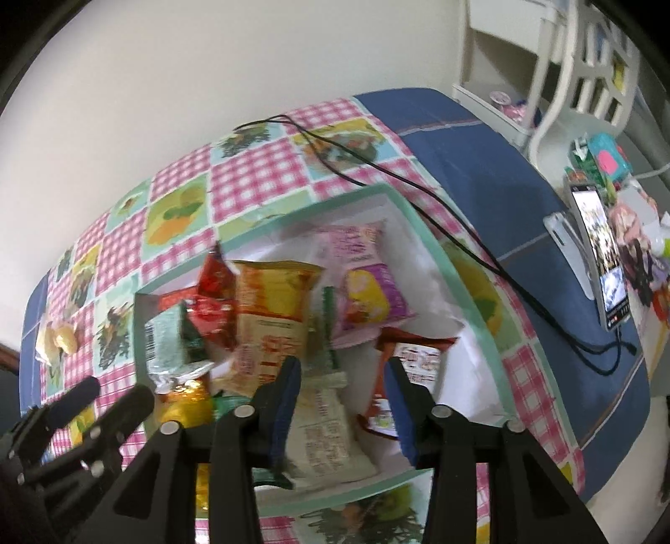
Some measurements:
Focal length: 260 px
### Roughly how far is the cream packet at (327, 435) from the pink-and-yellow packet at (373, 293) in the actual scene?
Around 0.104 metres

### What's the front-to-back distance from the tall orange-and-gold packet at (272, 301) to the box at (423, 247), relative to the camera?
Around 0.059 metres

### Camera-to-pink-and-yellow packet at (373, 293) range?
Around 0.174 metres

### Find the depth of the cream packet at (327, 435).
Around 0.159 metres

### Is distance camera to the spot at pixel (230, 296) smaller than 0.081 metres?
No

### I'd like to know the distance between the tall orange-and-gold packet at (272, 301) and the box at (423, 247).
Around 0.136 metres

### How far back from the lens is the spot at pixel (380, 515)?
Around 0.143 metres

